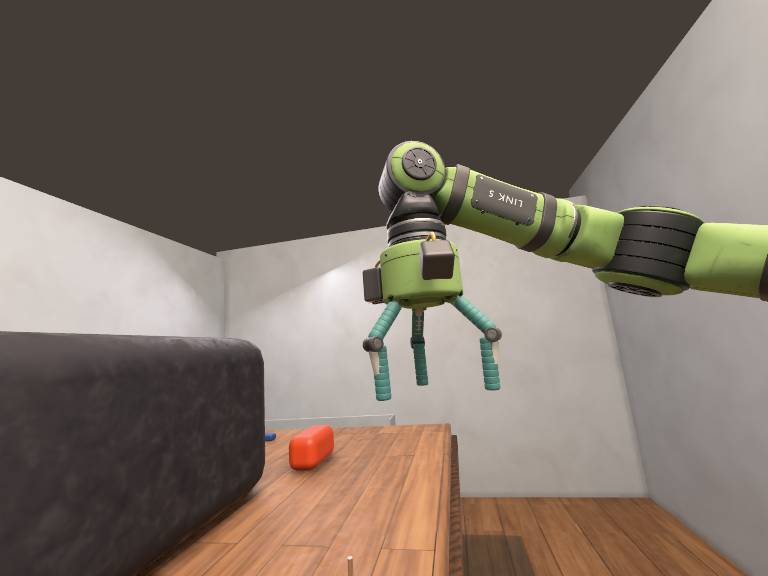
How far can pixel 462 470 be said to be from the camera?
8.867 feet

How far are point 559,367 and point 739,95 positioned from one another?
195.8cm

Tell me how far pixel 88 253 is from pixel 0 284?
49.5cm

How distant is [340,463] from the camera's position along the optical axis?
143.6 centimetres

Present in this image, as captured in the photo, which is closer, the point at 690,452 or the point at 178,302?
the point at 690,452

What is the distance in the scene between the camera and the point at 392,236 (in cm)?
33.9

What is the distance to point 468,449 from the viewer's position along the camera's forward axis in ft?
8.92

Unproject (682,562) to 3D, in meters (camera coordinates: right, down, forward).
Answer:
(1.568, 1.442, 1.728)

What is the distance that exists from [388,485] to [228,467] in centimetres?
53.6

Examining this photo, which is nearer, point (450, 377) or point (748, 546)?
point (748, 546)

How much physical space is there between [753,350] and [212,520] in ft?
7.30

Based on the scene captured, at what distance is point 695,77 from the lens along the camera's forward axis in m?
1.57

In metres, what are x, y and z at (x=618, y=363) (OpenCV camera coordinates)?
(1.855, 0.597, 2.603)

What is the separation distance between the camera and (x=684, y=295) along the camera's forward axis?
71.52 inches

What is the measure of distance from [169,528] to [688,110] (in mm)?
2640

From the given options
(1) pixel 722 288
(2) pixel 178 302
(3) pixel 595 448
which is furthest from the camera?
(2) pixel 178 302

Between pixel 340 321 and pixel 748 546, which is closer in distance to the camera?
pixel 748 546

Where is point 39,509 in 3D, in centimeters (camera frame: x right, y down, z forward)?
(-58.1, 37.4, 55.5)

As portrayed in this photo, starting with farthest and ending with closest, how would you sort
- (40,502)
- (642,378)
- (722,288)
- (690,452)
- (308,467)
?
(642,378) > (690,452) > (308,467) > (40,502) > (722,288)

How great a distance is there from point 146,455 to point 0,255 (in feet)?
6.10

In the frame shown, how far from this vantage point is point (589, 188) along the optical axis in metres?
2.78

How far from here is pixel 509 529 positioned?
2160 millimetres

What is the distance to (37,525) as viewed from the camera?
55.0 cm
